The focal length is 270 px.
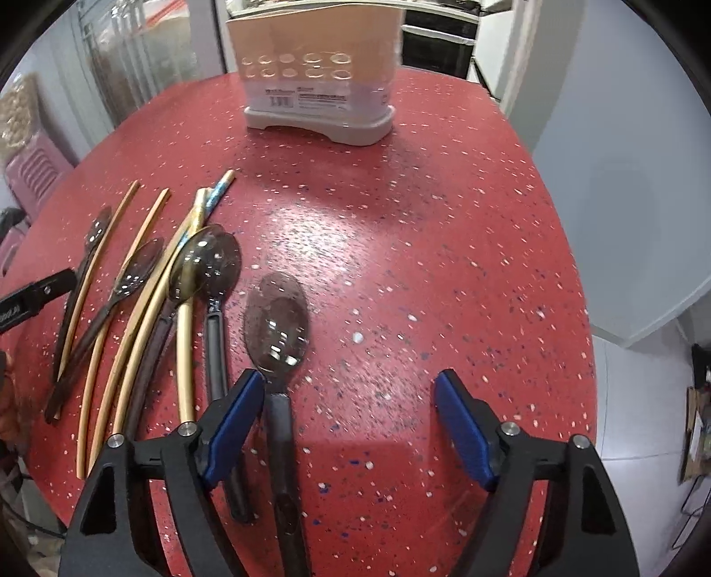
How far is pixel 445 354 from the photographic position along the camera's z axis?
0.448 ft

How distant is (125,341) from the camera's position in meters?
0.13

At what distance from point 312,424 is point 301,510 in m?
0.04

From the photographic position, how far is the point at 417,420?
121mm

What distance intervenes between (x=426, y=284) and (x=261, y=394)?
0.354 ft

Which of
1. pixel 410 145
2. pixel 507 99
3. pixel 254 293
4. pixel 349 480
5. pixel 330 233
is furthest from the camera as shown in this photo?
pixel 507 99

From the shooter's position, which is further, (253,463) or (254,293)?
(254,293)

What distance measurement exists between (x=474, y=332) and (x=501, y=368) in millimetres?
26

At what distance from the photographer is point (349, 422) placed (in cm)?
12.1

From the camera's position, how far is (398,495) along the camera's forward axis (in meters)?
0.10

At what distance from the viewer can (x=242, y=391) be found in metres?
0.09

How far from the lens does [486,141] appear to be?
0.805 ft

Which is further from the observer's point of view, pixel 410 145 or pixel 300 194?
pixel 410 145

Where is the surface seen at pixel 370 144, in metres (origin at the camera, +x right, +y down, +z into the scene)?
(0.020, -0.145, 0.218)

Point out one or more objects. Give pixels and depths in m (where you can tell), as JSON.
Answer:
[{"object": "tiled floor", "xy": [645, 400]}, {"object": "table", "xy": [445, 222], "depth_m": 0.179}]

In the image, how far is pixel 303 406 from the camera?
4.90 inches

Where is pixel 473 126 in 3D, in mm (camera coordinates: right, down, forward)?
(155, -221, 263)

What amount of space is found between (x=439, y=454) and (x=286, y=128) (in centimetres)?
31.0
